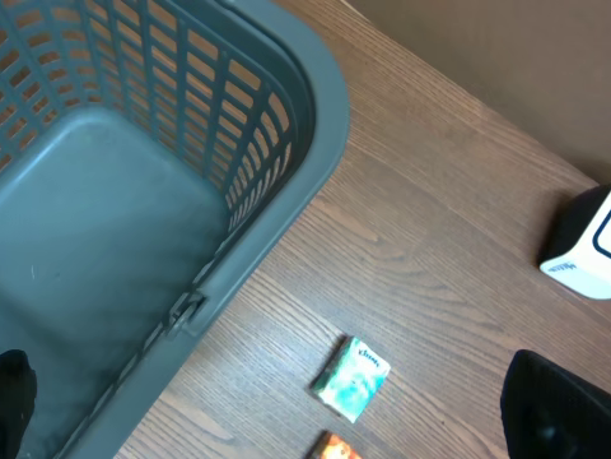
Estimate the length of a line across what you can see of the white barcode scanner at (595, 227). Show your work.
Real size ≈ 13.5 cm
Edges: (595, 188), (595, 298)
Size in pixels = 298 - 188 = 110 px
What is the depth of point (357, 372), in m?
0.440
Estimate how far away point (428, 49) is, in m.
0.580
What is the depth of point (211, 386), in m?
0.452
